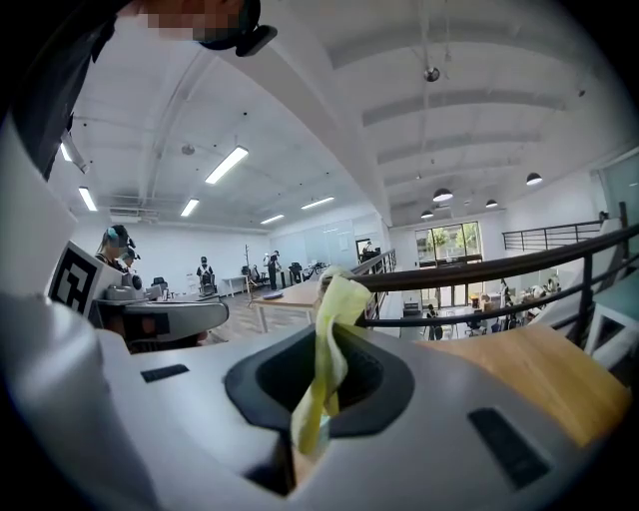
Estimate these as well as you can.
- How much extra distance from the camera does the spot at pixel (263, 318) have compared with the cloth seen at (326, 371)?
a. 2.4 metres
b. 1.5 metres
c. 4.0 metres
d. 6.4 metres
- b.
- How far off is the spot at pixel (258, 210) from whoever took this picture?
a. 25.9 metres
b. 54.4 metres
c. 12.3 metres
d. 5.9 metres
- d.
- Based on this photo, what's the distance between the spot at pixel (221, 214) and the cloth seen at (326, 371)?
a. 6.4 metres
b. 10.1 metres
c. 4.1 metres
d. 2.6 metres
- a.
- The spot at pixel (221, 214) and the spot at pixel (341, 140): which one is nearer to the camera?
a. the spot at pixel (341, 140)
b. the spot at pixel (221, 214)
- a.
